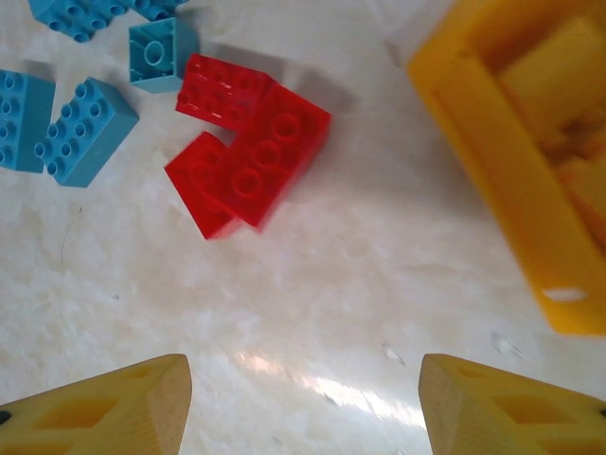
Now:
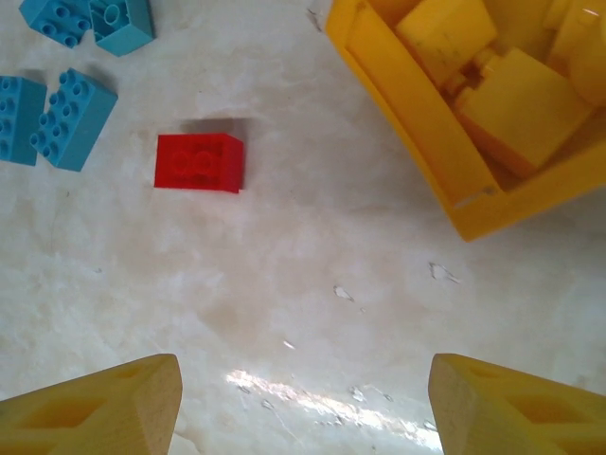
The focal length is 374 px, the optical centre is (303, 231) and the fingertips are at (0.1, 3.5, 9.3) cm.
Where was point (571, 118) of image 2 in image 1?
out of view
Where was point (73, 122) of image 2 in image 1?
[86, 142]
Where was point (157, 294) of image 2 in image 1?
[182, 329]
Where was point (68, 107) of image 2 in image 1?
[82, 126]
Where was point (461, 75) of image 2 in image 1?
[561, 132]
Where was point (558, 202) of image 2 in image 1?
out of view
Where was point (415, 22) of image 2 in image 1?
[524, 74]
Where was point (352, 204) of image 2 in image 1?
[411, 260]
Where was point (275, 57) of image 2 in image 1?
[331, 81]
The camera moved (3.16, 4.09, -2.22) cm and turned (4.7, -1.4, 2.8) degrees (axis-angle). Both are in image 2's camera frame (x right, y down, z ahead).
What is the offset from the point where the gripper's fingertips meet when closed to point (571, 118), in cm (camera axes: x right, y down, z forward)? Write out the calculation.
Same point in image 1: out of view, so can't triangulate
Depth ≈ 14.2 cm
Right of the camera ≈ 10.3 cm
Down from the camera ≈ -4.4 cm
From the fingertips = (right, down, depth) - fingertips = (10.3, -4.4, 14.2) - (0.1, 3.5, 9.3) = (10.2, -7.9, 4.9) cm
Between the fingers? no
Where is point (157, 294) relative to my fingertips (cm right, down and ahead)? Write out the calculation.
Same point in image 1: (182, 329)
Lens distortion: small
Without the rotation = (182, 329) rotated by (-4.7, 1.4, -2.8) degrees = (195, 367)
Parallax in y = 367 - 294 = 73 px
Pixels from centre = 367 - 231 = 136 px
Depth = (focal length × move down - pixels from centre × move ahead) / parallax = (374 × 4.09 - 136 × (-2.22)) / 73 = (1529.66 - (-301.92)) / 73 = 1831.58 / 73 = 25.1 cm
Right of the camera = (x - centre x) × depth / focal length = (157 - 303) × 25.1 / 374 = -9.8 cm
Down from the camera = (y - centre y) × depth / focal length = (294 - 231) × 25.1 / 374 = 4.2 cm
From the fingertips = (right, down, depth) - fingertips = (-9.8, 4.2, 25.1) - (0.1, 3.5, 9.3) = (-9.9, 0.7, 15.8) cm
Between the fingers? no
